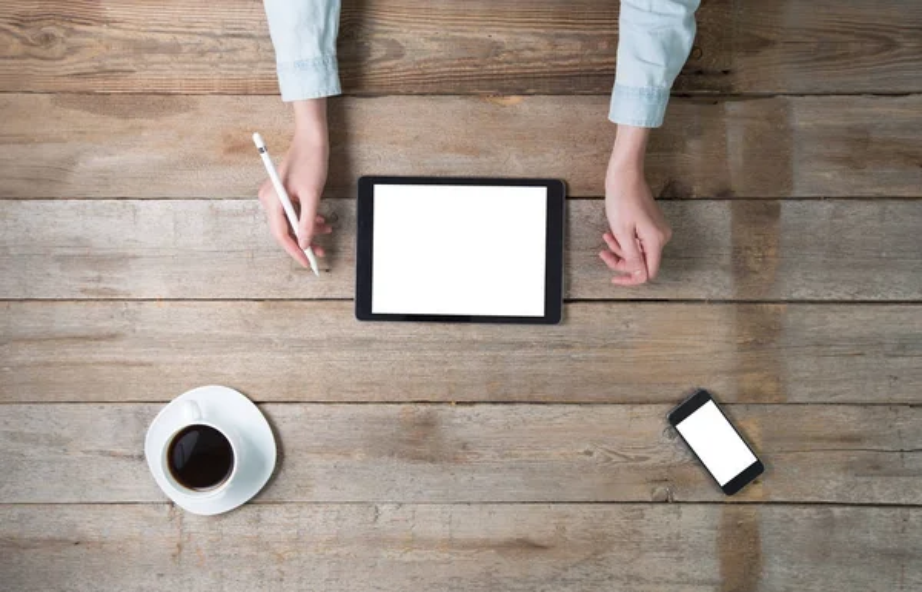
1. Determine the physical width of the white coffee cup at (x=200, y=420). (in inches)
4
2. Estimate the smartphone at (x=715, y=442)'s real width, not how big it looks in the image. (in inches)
2
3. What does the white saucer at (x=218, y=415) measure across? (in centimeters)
15
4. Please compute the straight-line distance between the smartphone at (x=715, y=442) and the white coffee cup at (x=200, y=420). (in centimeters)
59
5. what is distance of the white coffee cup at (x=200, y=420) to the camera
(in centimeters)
120
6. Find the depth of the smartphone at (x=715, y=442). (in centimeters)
129
